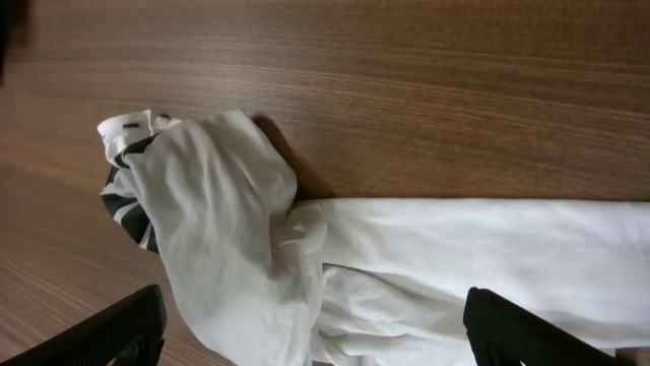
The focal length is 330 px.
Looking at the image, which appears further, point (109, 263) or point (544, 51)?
point (109, 263)

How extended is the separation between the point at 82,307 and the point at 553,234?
0.487 metres

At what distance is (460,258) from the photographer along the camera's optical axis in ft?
0.754

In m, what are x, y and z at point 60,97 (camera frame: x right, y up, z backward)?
(-0.313, 0.102, -0.390)

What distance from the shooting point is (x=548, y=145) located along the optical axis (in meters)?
0.208

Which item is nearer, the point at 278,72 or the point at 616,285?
the point at 616,285

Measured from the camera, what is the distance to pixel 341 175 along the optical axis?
261 millimetres

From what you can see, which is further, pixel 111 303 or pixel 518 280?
pixel 111 303

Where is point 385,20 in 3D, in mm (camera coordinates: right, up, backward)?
(47, 119, -242)

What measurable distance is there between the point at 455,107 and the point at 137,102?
0.309 meters

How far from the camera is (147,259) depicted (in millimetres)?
346

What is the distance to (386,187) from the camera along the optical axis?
0.814ft

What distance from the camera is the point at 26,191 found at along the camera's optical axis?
42.4 centimetres

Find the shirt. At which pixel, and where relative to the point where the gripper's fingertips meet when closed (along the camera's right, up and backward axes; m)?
(407,265), offset (0.064, -0.027, -0.149)

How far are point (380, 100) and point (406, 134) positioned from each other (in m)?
0.033

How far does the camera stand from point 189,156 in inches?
8.58

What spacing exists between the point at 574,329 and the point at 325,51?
25.9 cm

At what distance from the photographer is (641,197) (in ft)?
0.632
